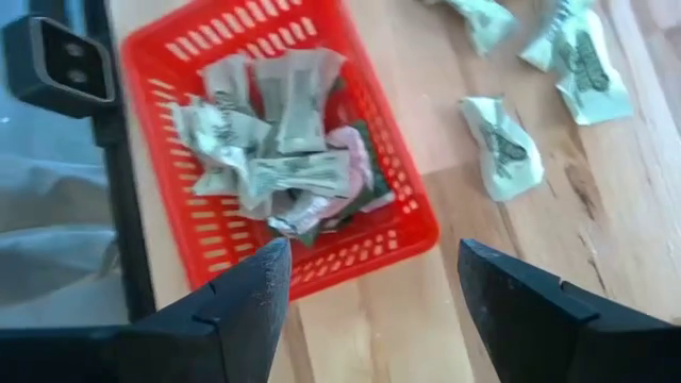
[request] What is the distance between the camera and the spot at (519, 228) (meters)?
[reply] about 0.186 meters
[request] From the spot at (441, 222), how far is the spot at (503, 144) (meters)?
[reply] about 0.053 meters
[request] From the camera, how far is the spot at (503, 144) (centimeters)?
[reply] about 18.1 centimeters
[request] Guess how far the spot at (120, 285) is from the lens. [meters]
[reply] about 0.229 meters
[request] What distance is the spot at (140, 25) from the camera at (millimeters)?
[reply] about 242 millimeters
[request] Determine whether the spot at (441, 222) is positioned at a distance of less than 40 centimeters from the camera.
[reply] yes
